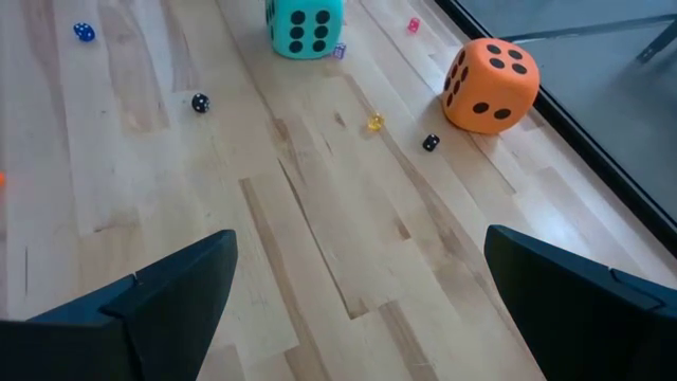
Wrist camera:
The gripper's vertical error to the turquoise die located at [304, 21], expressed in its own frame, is 10 cm up.
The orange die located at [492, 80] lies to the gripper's right.
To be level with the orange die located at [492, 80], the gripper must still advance 28 cm.
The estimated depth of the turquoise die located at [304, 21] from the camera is 39 cm.
